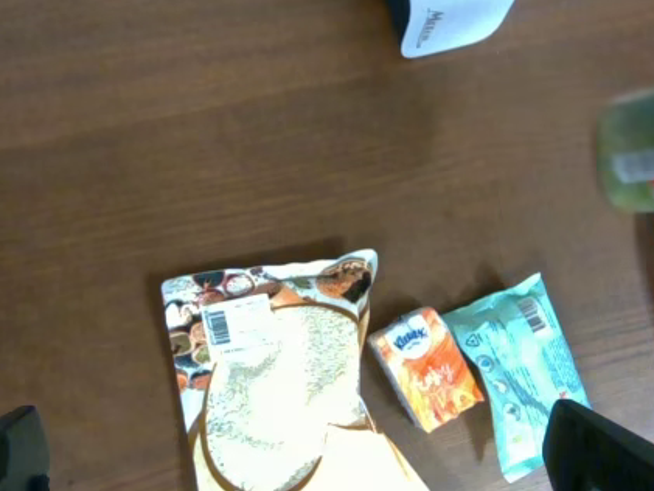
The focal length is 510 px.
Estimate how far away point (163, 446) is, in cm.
35.0
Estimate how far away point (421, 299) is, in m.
0.386
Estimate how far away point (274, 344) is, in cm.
35.1
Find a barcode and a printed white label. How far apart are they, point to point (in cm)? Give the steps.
Barcode: pixel (527, 305), depth ≈ 36.2 cm
Printed white label: pixel (238, 319), depth ≈ 35.7 cm
Offset across the image ≈ 20.7 cm
Depth offset = 36.2 - 35.7 = 0.5 cm
Distance = √(offset across the image² + depth offset²) = √(20.7² + 0.5²) = 20.7 cm
